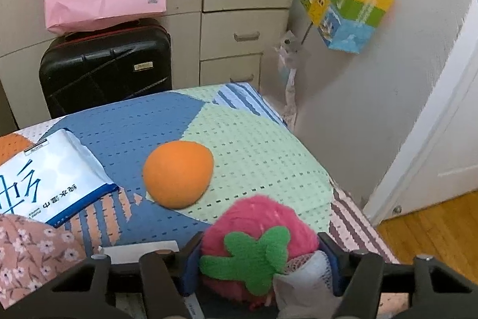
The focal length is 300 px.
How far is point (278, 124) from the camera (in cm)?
26.1
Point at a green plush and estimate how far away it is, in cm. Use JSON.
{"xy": [255, 261], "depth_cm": 11.6}
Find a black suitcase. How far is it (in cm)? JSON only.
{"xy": [120, 62], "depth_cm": 61.7}
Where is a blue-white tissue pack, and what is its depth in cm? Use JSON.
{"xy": [48, 183], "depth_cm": 16.1}
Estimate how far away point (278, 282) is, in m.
0.11
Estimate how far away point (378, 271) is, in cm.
8.2
